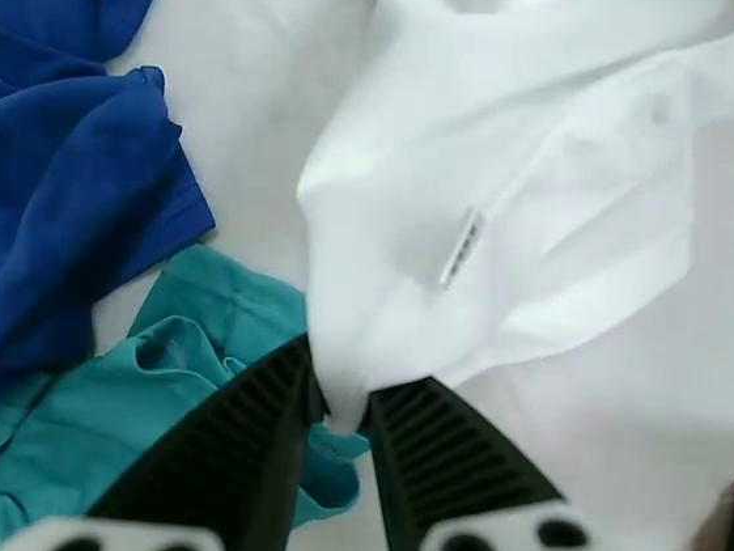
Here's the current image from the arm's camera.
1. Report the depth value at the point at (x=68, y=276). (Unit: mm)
224 mm.
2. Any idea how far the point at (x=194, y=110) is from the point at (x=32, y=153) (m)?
0.056 m.
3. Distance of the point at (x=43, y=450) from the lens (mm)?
254 mm.
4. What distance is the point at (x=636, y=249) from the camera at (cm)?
18.3 cm.
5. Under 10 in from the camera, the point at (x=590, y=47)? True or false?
True.
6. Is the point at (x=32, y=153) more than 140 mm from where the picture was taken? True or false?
True.
